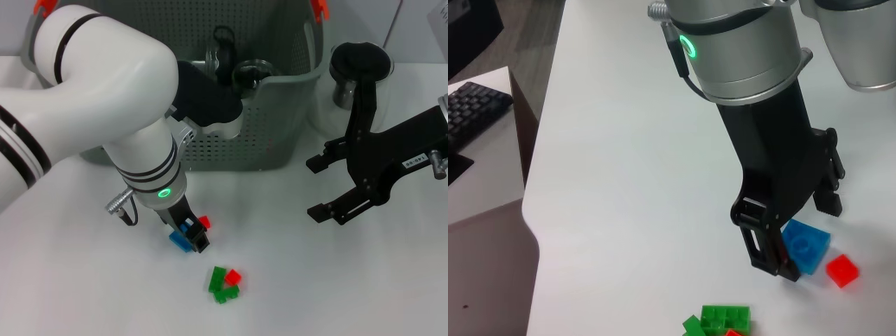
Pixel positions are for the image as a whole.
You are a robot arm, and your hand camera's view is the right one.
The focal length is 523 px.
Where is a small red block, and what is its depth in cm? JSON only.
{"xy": [843, 270], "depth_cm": 35.2}
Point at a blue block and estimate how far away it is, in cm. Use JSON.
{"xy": [804, 246], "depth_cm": 36.8}
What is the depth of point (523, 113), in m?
0.961
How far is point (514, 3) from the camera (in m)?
2.489
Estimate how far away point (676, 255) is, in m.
0.392
